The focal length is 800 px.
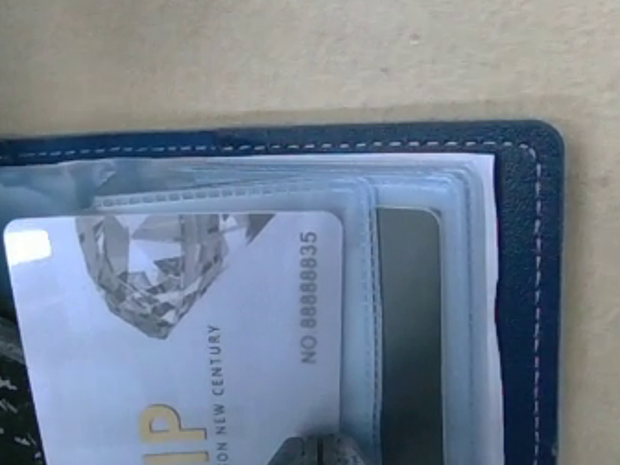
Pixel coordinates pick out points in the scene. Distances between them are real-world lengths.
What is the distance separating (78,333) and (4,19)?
0.060m

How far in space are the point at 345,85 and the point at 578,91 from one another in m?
0.037

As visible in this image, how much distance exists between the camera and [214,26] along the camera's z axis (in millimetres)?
141

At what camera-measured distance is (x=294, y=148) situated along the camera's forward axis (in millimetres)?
142

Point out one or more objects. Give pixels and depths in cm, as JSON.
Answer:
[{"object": "darker card", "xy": [408, 362], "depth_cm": 14.1}, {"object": "silver credit card", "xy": [178, 347], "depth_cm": 14.6}]

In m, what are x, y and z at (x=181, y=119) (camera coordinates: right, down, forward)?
(-0.023, -0.020, 0.149)

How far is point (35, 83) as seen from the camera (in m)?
0.157

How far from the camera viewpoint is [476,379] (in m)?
0.140

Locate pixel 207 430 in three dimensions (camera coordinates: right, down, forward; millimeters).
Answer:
(-19, 37, 149)

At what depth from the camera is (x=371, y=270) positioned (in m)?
0.138

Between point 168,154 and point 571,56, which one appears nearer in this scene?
point 571,56

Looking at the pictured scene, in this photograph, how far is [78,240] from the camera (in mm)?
146

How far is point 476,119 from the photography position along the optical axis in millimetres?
131

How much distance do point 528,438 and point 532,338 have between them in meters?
0.019

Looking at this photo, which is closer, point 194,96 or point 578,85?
point 578,85

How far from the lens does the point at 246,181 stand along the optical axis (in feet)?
0.469

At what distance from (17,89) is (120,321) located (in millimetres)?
50
